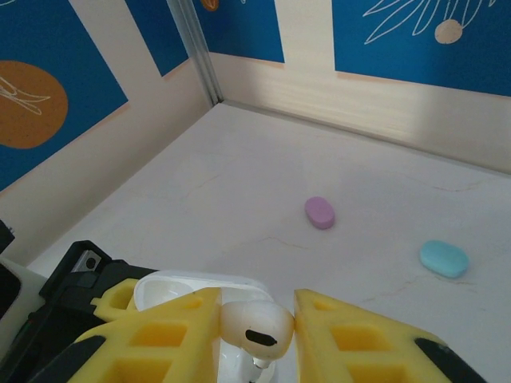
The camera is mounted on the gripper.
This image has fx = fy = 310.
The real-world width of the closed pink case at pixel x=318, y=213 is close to 0.046m.
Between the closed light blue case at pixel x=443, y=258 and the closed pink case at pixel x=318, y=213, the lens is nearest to the closed light blue case.
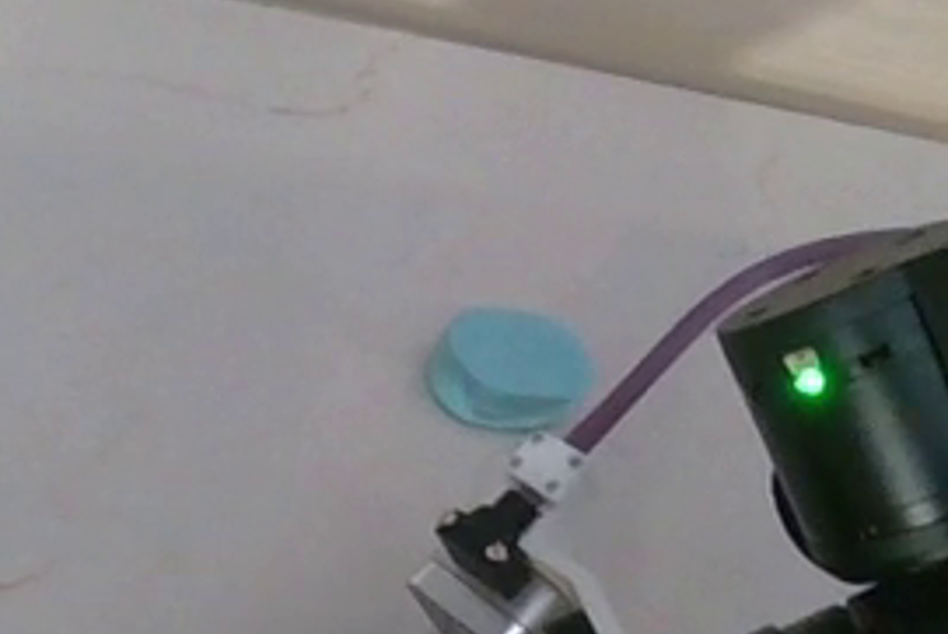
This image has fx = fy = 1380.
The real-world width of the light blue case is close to 0.060m.
